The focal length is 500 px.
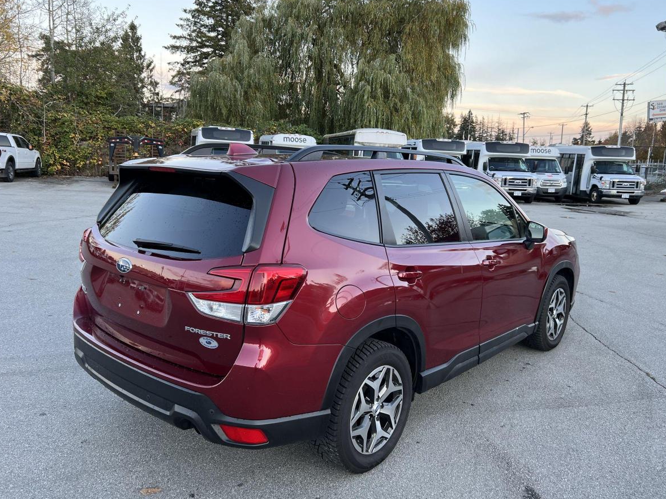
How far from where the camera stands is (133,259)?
2609 mm

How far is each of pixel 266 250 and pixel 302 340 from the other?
1.50 feet

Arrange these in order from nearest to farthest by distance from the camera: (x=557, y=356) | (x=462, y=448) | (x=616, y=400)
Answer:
(x=462, y=448) → (x=616, y=400) → (x=557, y=356)

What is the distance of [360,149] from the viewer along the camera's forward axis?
3.24 metres

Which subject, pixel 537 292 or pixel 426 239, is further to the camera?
pixel 537 292

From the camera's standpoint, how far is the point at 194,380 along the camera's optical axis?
238 cm

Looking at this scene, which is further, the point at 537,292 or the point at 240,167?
the point at 537,292

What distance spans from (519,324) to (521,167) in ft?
67.5

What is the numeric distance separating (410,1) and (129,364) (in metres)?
25.7

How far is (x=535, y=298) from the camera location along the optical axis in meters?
4.23

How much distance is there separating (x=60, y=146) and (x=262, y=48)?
1075 cm

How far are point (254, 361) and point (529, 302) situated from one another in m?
2.74

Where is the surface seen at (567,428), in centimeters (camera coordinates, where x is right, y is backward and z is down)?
(157, -333, 119)

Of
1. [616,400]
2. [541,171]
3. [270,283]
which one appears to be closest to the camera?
[270,283]

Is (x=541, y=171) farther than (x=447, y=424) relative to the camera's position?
Yes

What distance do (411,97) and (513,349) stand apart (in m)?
21.0

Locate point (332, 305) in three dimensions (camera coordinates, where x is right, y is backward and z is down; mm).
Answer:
(-3, -2430, 273)

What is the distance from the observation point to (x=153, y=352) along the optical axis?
2.56 metres

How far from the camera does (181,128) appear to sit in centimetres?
2500

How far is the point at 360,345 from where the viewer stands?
104 inches

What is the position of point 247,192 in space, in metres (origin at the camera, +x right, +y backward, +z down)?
(-0.41, -2.42, -0.28)

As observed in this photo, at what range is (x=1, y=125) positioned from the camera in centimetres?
2290

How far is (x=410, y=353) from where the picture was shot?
3.06 meters
